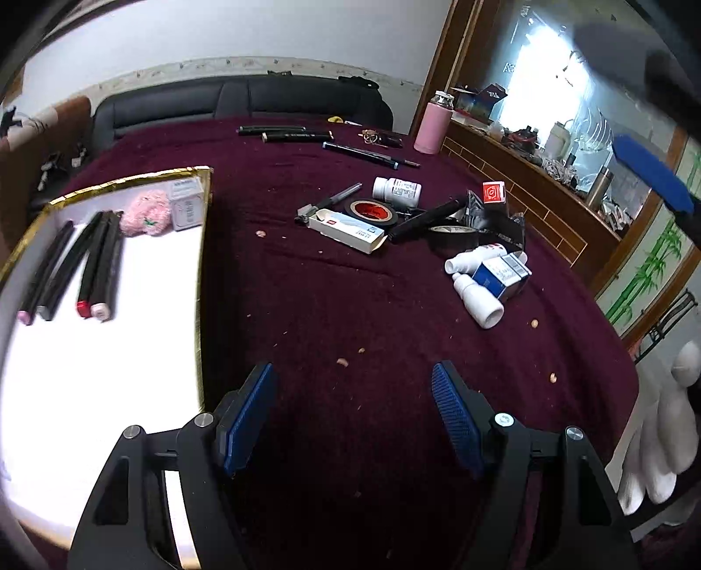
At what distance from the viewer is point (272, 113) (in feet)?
3.788

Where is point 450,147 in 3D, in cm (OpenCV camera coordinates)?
(53.5, -80.4, 121.7)

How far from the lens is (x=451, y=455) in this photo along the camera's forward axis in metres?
0.136

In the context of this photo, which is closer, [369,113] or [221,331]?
[221,331]

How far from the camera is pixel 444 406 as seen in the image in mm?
96

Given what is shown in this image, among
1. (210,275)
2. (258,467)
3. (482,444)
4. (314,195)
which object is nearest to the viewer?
(482,444)

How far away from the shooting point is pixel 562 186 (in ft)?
2.338

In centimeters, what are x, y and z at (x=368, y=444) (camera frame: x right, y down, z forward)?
(1.0, 8.2, 13.4)

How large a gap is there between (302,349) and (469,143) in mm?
1368

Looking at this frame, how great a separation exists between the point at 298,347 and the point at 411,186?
0.257 m

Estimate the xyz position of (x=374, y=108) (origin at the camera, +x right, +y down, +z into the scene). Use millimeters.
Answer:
(140, -1139, 1334)

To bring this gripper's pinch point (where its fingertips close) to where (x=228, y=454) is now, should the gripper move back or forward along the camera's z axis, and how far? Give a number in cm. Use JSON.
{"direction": "back", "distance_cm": 6.9}

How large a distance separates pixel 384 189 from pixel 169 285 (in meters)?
0.272

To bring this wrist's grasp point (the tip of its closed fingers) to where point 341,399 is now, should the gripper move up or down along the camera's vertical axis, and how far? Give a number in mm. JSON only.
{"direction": "down", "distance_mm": 25}

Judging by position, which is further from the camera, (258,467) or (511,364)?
(511,364)

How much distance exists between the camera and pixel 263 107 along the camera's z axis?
1.112 metres

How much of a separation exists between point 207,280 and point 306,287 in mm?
79

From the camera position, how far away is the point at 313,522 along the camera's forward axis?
0.098 m

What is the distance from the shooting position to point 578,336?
0.249m

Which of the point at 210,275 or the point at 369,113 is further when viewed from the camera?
the point at 369,113

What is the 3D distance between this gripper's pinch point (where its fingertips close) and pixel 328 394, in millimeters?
33

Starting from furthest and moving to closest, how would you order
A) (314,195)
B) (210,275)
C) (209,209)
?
(314,195), (209,209), (210,275)

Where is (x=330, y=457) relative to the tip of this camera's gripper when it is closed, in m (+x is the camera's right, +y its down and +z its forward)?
(-0.011, 0.050, -0.006)

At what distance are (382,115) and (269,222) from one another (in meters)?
1.561

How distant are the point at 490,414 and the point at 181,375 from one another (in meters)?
0.159

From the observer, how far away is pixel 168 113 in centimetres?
89.5

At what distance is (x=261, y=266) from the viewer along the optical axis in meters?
0.209
